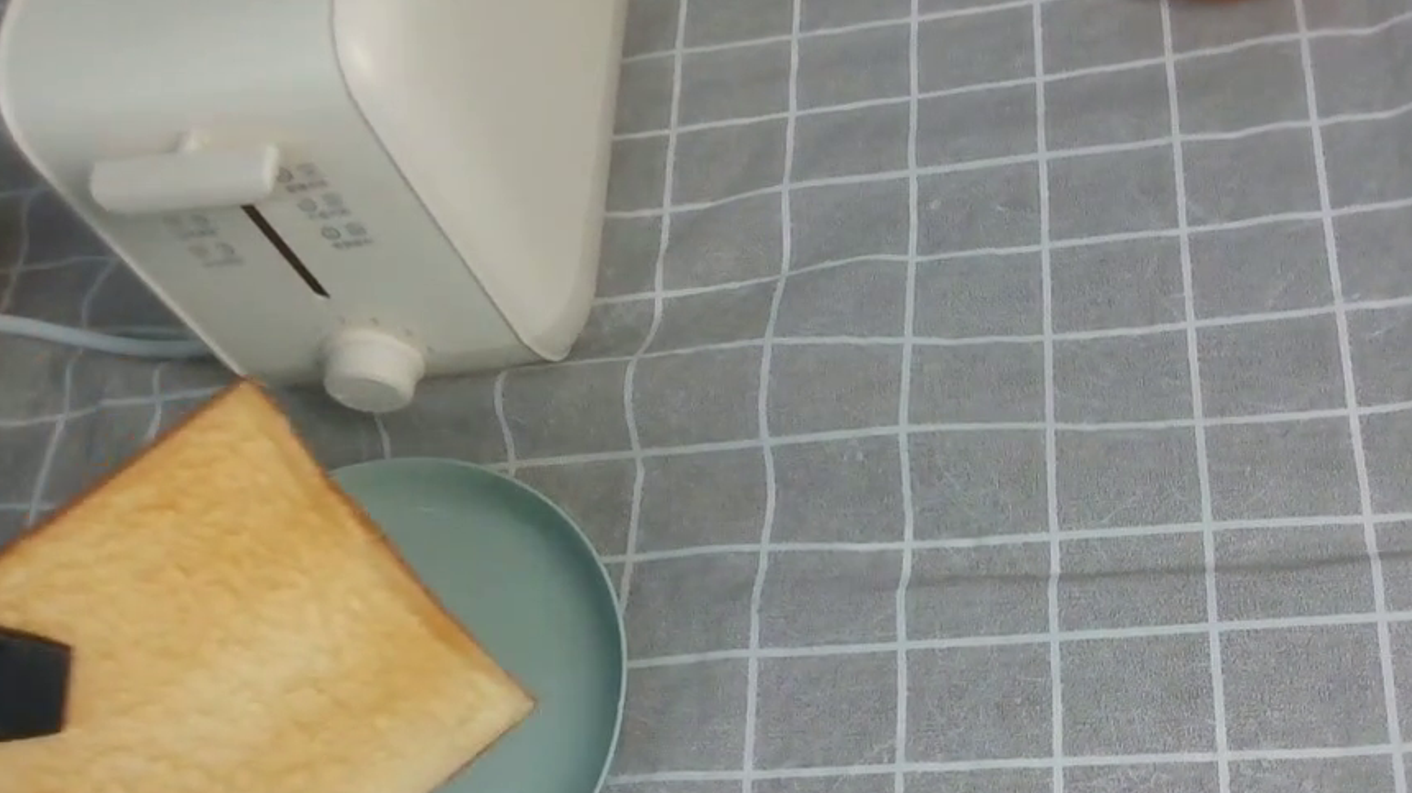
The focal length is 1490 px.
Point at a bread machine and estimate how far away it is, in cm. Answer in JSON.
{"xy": [309, 97], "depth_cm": 41.2}
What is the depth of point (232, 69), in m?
0.412
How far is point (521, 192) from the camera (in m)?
0.484
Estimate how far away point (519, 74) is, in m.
0.493
